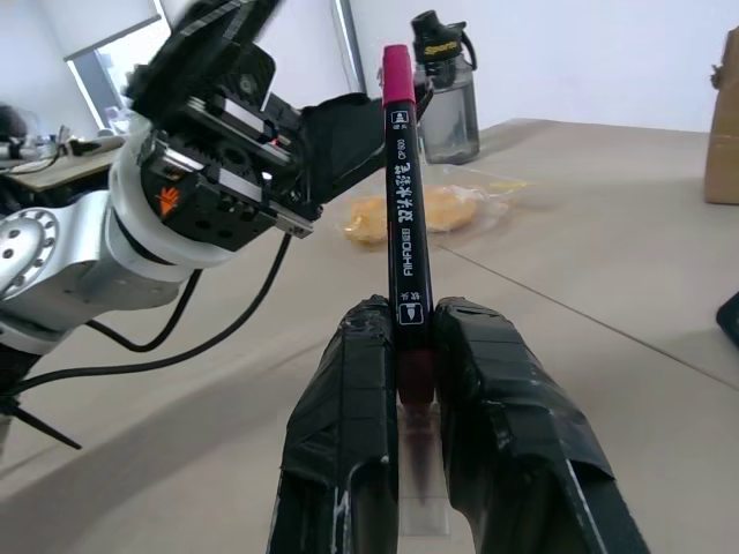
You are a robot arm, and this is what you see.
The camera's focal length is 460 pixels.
depth gap the point at (296, 343) vs the pen at (404, 196): 9.4 inches
measured depth of the point at (527, 194): 19.6 inches
the point at (374, 239) or the point at (438, 143) in front: the point at (374, 239)
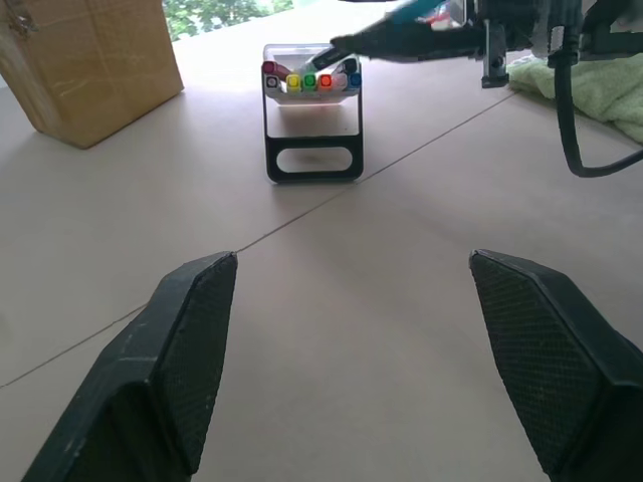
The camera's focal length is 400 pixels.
depth gap the point at (632, 118) vs the dark pen at (351, 67): 2.9 inches
measured depth of the pen holder at (310, 161): 13.4 inches
the point at (557, 234) or the point at (510, 112) in front: the point at (557, 234)
